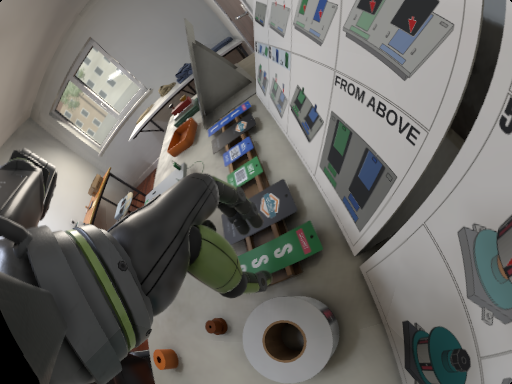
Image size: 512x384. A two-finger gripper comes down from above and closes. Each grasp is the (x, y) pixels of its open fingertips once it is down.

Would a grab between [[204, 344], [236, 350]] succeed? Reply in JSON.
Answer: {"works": false, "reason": "misses"}

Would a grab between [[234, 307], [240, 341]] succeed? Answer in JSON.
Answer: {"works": false, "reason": "misses"}

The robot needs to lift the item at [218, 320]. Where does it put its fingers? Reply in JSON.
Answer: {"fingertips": [[217, 310], [221, 342]]}

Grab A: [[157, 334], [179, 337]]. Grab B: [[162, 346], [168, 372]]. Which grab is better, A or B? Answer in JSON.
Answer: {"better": "B", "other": "misses"}

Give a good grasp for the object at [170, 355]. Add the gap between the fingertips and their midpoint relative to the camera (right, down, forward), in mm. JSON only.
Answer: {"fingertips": [[166, 343], [173, 374]], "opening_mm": 58, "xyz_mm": [-140, 271, 205]}

